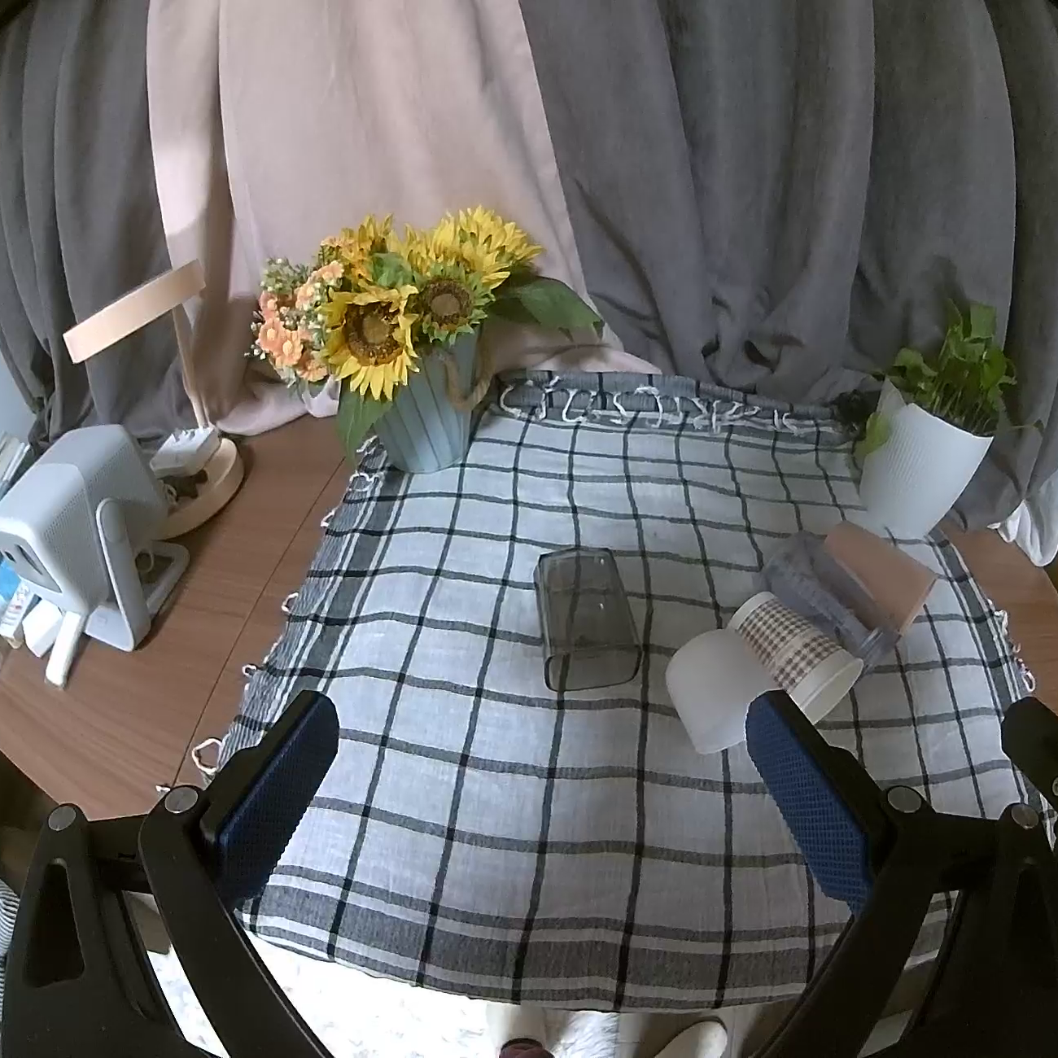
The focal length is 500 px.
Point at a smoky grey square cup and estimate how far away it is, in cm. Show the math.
Pixel: (587, 619)
Edges: (539, 623), (632, 613)
Apparent size = √((632 − 539)² + (623 − 613)²) = 94 px
Real size ≈ 7.5 cm
Depth = focal length × real size ÷ apparent size = 500 × 7.5 ÷ 94 = 39.9 cm
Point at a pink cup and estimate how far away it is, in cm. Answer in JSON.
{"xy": [882, 570], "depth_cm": 34.6}
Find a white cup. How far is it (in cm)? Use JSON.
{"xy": [711, 688], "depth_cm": 27.9}
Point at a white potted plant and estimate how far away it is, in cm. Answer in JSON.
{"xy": [923, 464], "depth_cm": 38.7}
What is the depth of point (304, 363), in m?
0.352
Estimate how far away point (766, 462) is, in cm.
54.2
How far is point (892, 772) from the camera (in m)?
0.279
